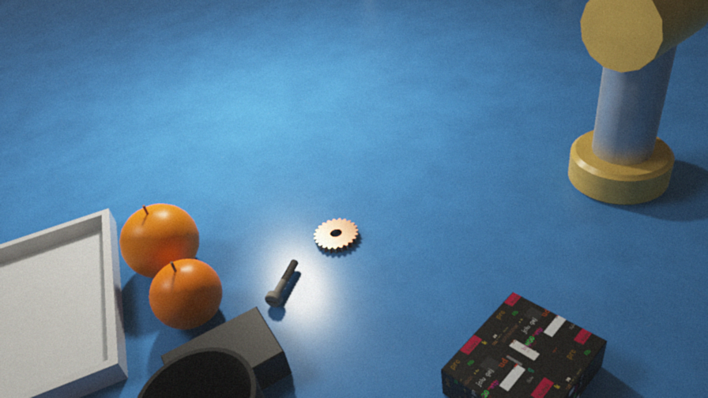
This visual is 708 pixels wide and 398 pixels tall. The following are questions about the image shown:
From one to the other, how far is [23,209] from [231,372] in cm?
44.8

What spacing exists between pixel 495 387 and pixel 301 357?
15.5 centimetres

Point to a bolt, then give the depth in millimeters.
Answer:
(276,294), 477 millimeters

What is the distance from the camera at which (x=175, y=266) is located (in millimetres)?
462

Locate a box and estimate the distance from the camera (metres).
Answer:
[524,356], 0.376 metres

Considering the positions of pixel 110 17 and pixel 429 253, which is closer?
pixel 429 253

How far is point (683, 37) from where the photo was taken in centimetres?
44.1

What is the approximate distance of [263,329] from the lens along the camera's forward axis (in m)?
0.429

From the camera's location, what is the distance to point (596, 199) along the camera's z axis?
53.0cm

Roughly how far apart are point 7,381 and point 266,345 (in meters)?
0.228

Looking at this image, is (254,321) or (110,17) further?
(110,17)

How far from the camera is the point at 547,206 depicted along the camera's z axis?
21.16 inches

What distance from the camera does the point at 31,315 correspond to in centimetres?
51.6

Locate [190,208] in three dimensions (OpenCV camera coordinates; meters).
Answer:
(-0.184, 0.010, 0.620)

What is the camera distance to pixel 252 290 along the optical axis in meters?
0.504

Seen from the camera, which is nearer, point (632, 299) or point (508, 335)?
point (508, 335)

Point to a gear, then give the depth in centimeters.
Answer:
(339,242), 52.9 centimeters

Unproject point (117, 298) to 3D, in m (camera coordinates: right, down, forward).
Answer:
(-0.216, 0.090, 0.505)

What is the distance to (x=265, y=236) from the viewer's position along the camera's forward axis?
1.846 feet

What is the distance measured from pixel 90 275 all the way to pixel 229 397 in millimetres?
246
